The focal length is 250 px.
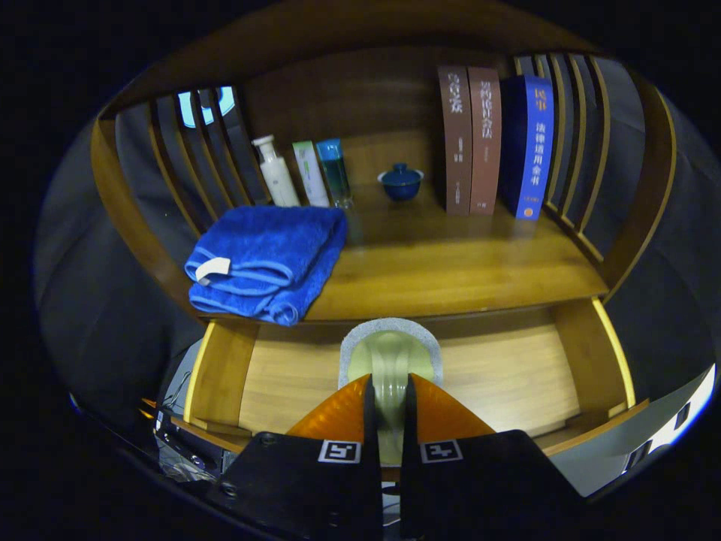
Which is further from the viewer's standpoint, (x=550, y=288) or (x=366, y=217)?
(x=366, y=217)

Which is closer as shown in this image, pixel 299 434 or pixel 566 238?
pixel 299 434

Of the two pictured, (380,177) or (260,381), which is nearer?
(260,381)

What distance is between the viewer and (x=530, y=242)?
265 mm

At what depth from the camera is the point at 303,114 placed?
1.207ft

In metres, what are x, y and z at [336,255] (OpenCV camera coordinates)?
(-0.031, -0.022, 0.307)

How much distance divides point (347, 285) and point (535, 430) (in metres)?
0.32

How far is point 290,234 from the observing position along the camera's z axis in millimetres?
271

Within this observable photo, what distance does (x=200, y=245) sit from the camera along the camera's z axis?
262 millimetres

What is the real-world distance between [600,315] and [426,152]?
424 mm

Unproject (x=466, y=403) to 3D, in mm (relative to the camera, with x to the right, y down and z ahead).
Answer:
(123, 187, 237)

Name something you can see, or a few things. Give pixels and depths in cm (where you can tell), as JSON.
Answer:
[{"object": "folded blue towel", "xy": [267, 263], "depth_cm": 23.6}, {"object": "small lidded blue cup", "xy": [400, 182], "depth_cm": 35.3}, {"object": "pale brush", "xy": [390, 361]}, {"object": "open drawer", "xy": [508, 376], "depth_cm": 24.8}]

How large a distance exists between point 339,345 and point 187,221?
30.4 cm

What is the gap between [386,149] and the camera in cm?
41.7

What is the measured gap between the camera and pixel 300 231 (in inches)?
10.75

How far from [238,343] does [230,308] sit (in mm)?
117

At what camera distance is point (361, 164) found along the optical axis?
446 millimetres

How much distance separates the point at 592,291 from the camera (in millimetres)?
182
